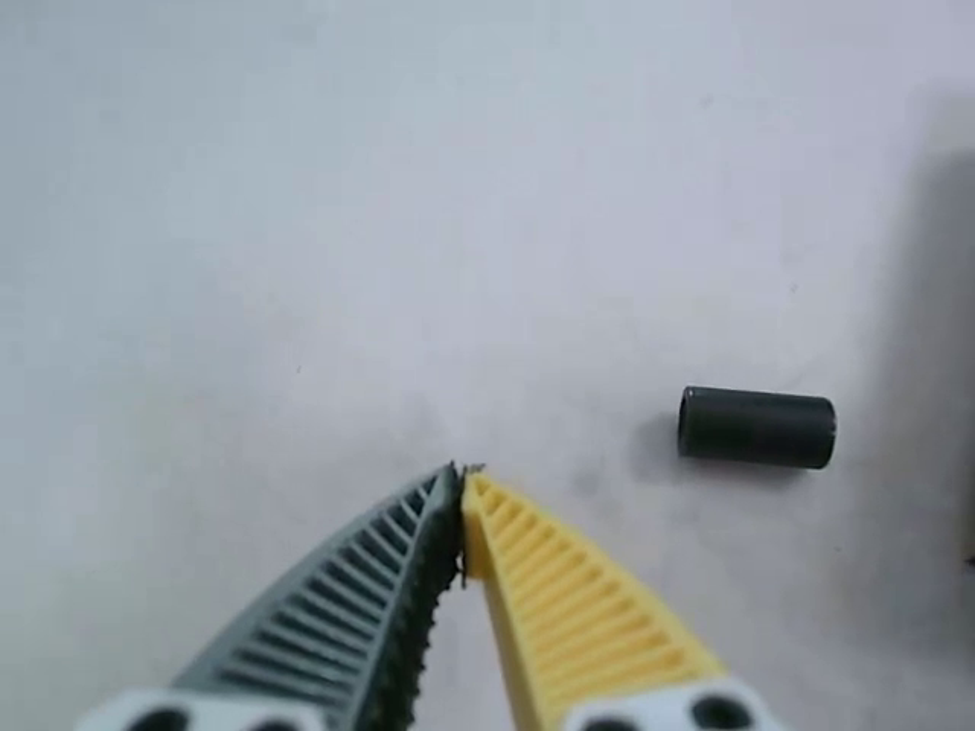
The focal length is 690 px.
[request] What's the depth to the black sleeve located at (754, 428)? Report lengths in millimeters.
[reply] It's 162 mm away.
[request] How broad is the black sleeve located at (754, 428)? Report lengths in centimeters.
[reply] Somewhere near 1.7 cm.
